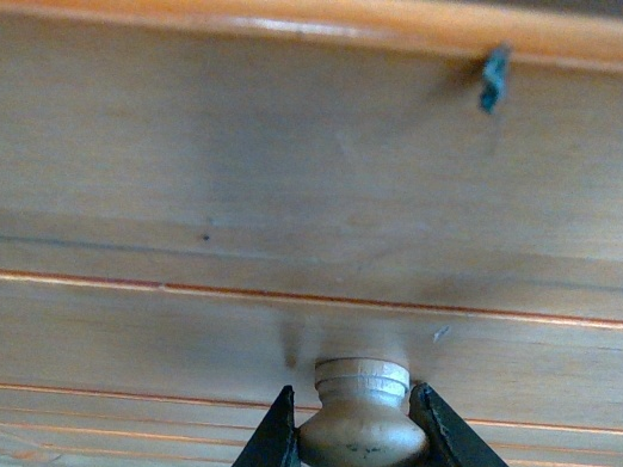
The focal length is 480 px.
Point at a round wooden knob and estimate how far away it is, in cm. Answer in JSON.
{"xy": [361, 430], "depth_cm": 7.7}
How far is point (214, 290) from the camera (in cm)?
6.2
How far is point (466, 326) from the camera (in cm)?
6.8
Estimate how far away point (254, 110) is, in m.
0.04
